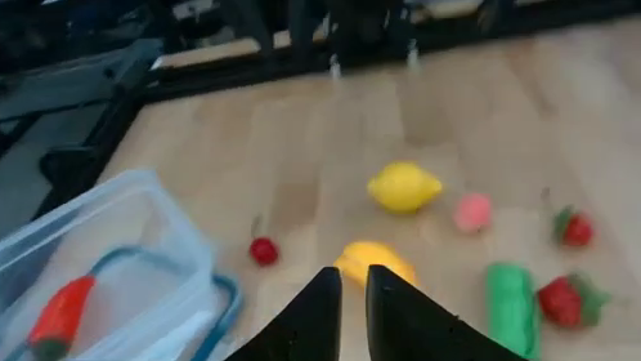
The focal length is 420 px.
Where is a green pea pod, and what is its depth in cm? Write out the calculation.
Pixel: (511, 298)
Opposite edges: (489, 314), (537, 309)
Apparent size = √((537 - 489)² + (314 - 309)²) = 48 px
Physical size ≈ 3.0 cm
Distance from the camera = focal length · physical size / apparent size = 420 · 3.0 / 48 = 26.2 cm
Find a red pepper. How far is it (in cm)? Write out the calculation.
Pixel: (50, 338)
Opposite edges: (42, 310), (78, 324)
Apparent size = √((78 - 42)² + (324 - 310)²) = 39 px
Physical size ≈ 3.0 cm
Distance from the camera = focal length · physical size / apparent size = 420 · 3.0 / 39 = 32.3 cm
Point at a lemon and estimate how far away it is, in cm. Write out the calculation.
Pixel: (403, 187)
Opposite edges: (384, 167), (423, 205)
Apparent size = √((423 - 384)² + (205 - 167)²) = 54 px
Physical size ≈ 4.7 cm
Distance from the camera = focal length · physical size / apparent size = 420 · 4.7 / 54 = 36.6 cm
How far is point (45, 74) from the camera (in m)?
3.35
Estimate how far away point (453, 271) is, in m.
0.32
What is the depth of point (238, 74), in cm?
61.7
